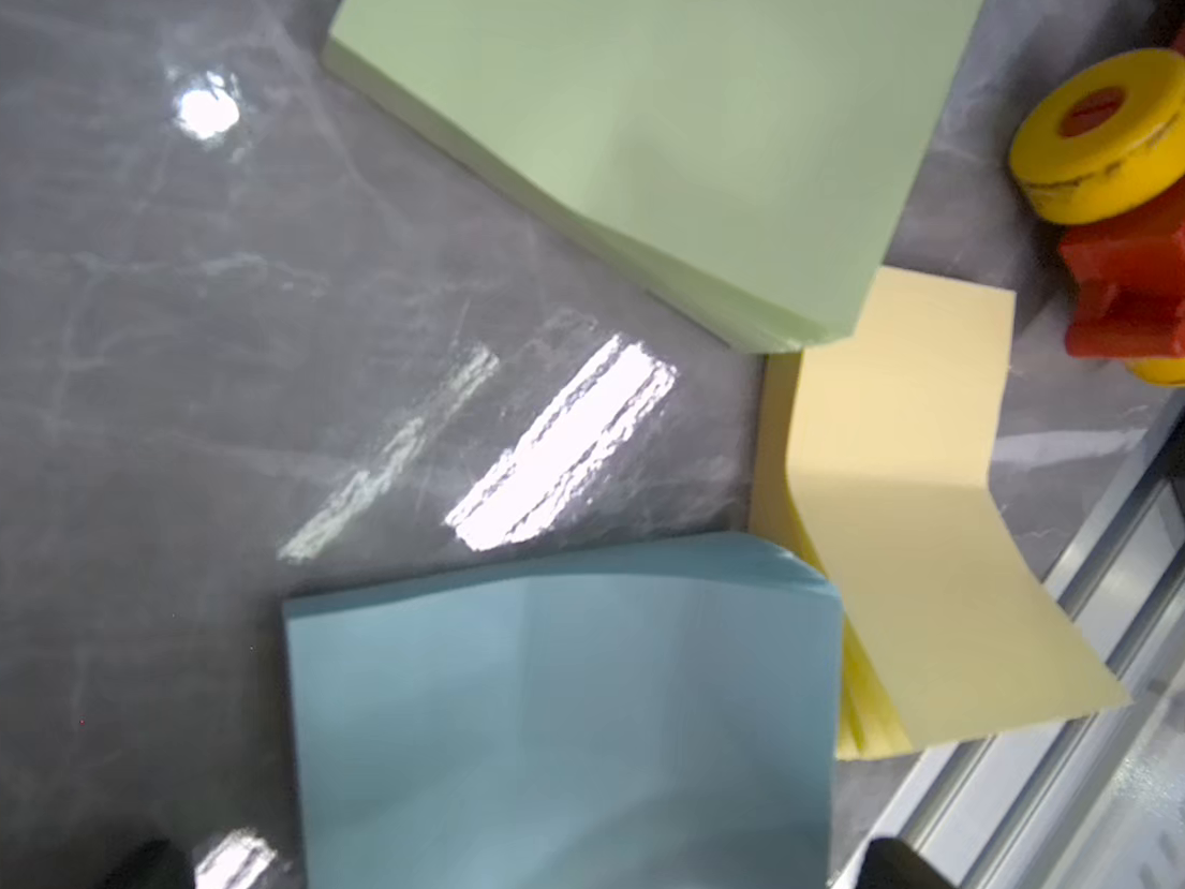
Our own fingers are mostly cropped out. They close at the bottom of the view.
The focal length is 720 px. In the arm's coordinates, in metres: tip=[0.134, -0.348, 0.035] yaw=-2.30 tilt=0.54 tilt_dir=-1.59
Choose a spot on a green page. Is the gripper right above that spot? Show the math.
Green page: pixel (668, 29)
Going straight down, the gripper lands at: (492, 822)
Error right in the picture ≈ 0.024 m
Error up in the picture ≈ 0.105 m
Picture right, in the arm's axes = (cos(yaw), sin(yaw)) = (cos(-2.30), sin(-2.30)) = (-0.666, -0.746)
Picture up, in the arm's axes = (-sin(yaw), cos(yaw)) = (0.746, -0.666)
Move = error right · picture right + error up · picture up = 0.024 · (-0.666, -0.746) + 0.105 · (0.746, -0.666) = (0.062, -0.088) m
New position = tip + move = (0.134, -0.348) + (0.062, -0.088) = (0.196, -0.436) m
Length of the move = √(0.062² + (-0.088)²) = 0.108 m
Lined up (within 0.02 m)? 0.108 ≥ 0.02, so no
